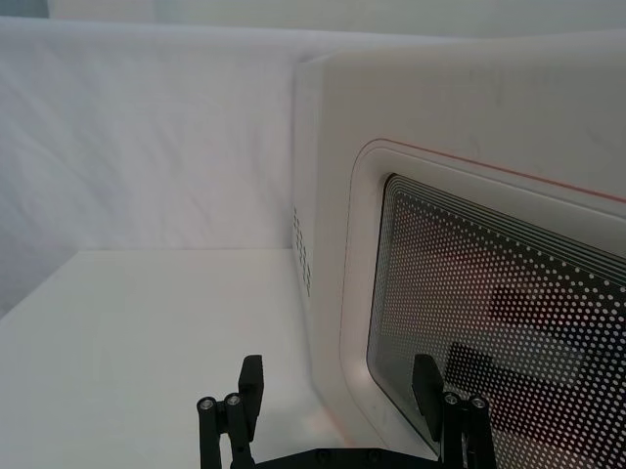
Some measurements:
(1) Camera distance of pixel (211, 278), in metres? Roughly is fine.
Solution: 0.49
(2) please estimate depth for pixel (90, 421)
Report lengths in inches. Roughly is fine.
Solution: 11
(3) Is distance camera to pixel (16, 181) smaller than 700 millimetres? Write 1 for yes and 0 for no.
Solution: 1
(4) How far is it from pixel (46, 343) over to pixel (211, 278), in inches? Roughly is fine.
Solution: 7
